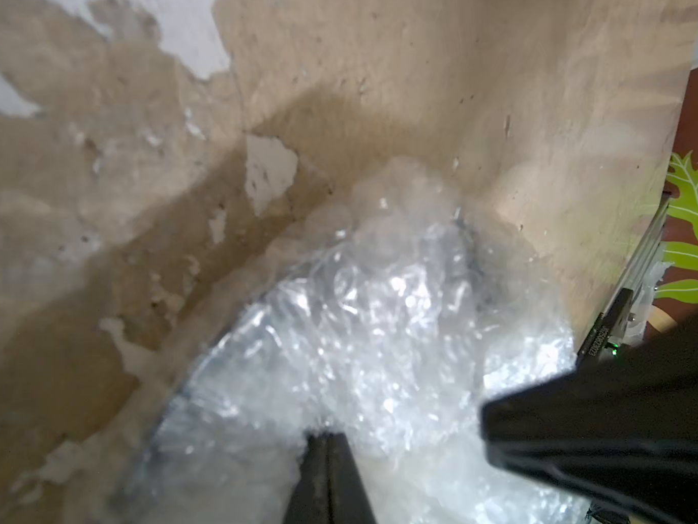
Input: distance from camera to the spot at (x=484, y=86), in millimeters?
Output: 117 millimeters from the camera.
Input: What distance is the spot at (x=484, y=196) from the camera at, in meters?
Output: It's roughly 0.138 meters from the lens.
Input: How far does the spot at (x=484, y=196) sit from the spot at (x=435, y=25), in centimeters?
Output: They're about 6.5 centimeters apart.
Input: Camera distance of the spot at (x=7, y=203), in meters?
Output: About 0.044 meters from the camera.
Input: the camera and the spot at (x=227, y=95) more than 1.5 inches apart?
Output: Yes
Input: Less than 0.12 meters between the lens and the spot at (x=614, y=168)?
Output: No
